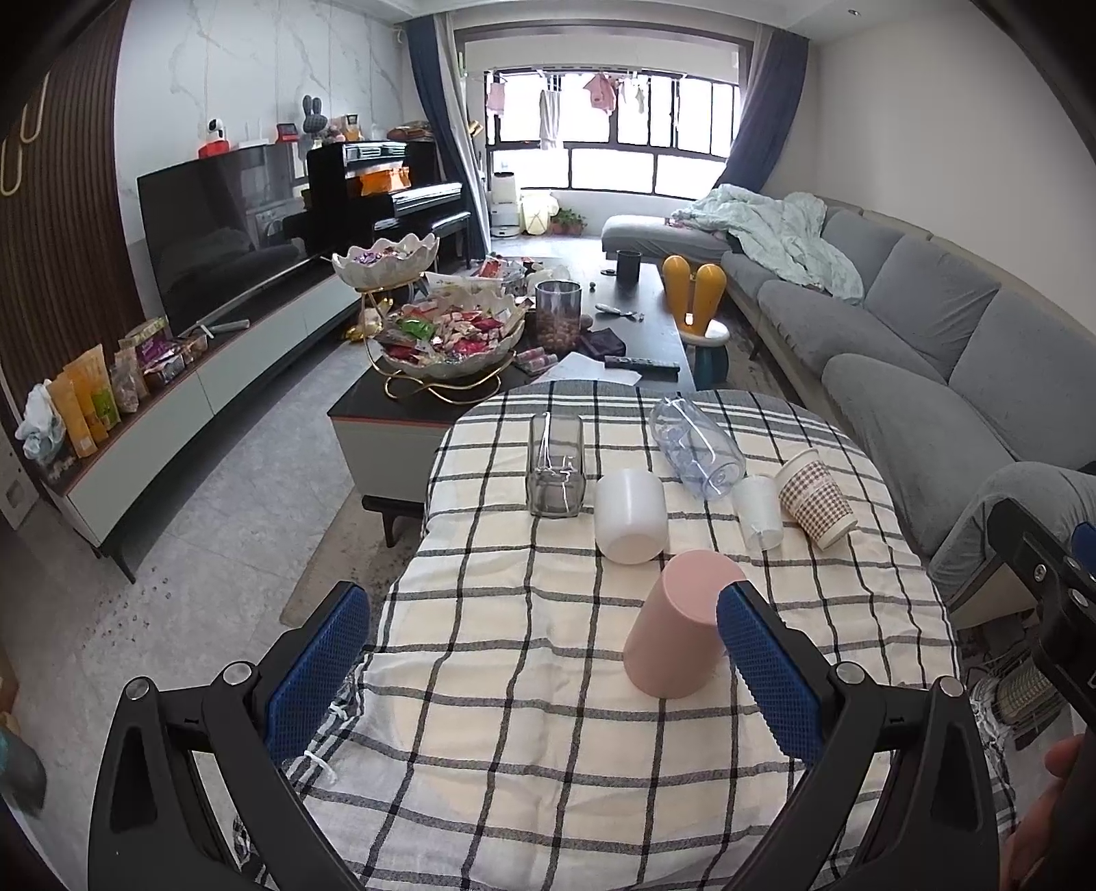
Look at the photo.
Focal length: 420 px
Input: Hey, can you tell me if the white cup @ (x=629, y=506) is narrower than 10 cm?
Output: Yes
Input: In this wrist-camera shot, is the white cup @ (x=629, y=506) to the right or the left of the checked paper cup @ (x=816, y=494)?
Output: left
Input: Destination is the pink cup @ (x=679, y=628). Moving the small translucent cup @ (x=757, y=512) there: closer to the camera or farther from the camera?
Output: closer
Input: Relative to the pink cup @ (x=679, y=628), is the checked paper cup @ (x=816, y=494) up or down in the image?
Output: up
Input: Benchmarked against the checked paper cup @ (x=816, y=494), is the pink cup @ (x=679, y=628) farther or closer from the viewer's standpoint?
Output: closer
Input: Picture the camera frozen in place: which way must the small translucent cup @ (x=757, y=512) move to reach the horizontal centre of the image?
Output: left
